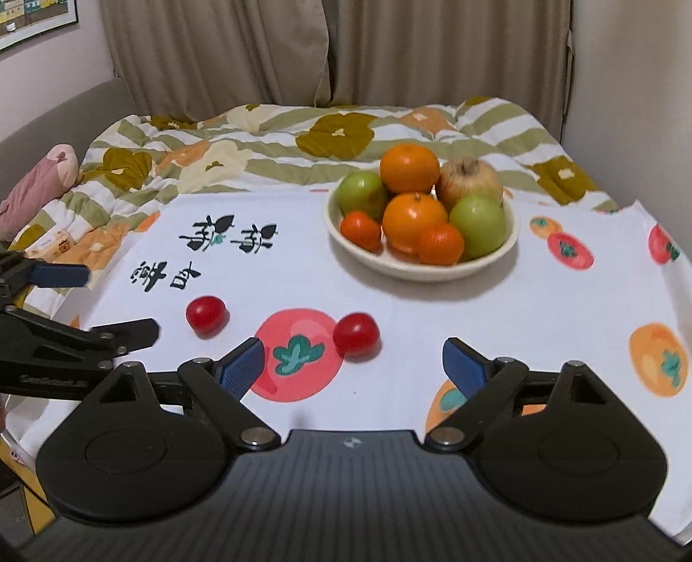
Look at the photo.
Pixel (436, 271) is 3.4 centimetres above the table.
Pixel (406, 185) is 6.0 centimetres above the table.
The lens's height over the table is 20.6 centimetres.
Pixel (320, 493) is 15.2 centimetres above the table.
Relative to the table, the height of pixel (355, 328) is 2.3 centimetres.
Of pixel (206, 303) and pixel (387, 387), pixel (387, 387) is lower.
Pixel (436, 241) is 5.1 centimetres above the table.
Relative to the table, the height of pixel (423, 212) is 5.1 centimetres.
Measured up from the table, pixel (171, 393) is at 13.0 centimetres.
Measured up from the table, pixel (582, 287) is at 0.0 centimetres.
